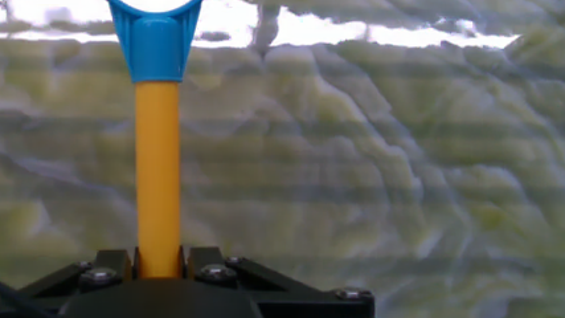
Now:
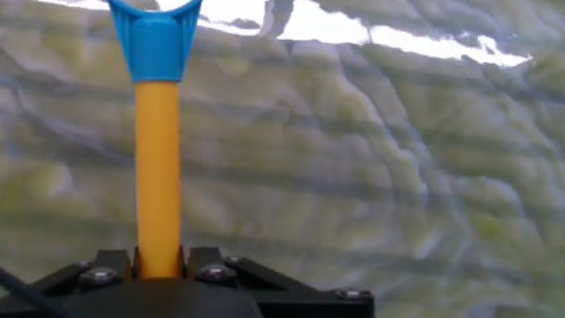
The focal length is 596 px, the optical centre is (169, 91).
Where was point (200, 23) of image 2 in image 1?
hidden
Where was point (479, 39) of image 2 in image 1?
[457, 23]
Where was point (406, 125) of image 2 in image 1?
[391, 119]
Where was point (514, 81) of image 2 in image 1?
[500, 63]
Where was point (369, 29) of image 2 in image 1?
[344, 27]
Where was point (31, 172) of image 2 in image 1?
[5, 215]
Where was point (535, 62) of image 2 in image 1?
[522, 41]
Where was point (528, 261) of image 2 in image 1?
[537, 248]
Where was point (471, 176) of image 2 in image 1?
[466, 165]
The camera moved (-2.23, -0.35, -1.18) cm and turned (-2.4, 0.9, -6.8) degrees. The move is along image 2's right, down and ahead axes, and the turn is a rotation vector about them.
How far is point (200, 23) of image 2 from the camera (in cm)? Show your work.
Same point in image 1: hidden, so can't triangulate
Depth ≈ 38.6 cm
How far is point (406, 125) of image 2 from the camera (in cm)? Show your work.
Same point in image 1: (391, 119)
Lens distortion: small
Corrected for the turn = (391, 119) rotated by (2.4, -0.9, 6.8) degrees = (377, 119)
Parallax in x = 377 - 406 = -29 px
Pixels from centre = 377 - 169 = 208 px
Depth = (focal length * move right - pixels from centre * move ahead) / parallax = (596 * (-2.23) - 208 * (-1.18)) / (-29) = (-1329.08 - (-245.44)) / (-29) = -1083.64 / (-29) = 37.4 cm
